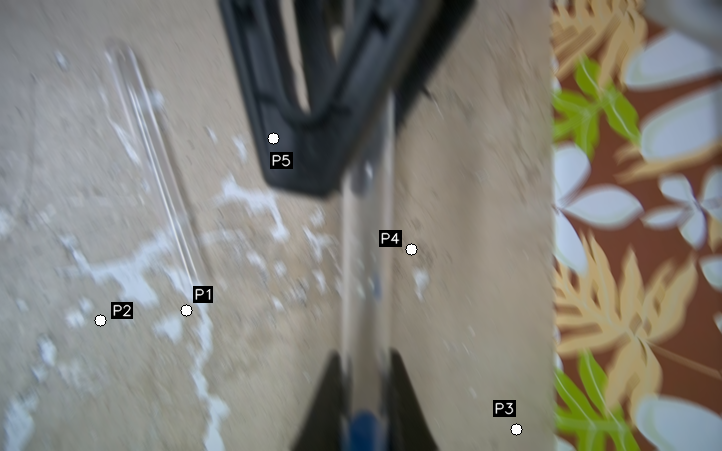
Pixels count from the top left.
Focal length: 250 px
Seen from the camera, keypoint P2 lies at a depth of 15.2 centimetres.
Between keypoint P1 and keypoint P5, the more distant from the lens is keypoint P1.
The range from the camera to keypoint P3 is 36.8 centimetres.
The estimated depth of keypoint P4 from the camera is 27.9 centimetres.
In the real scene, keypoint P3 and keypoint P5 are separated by 49.7 centimetres, point to point.
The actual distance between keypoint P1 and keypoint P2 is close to 4.3 centimetres.
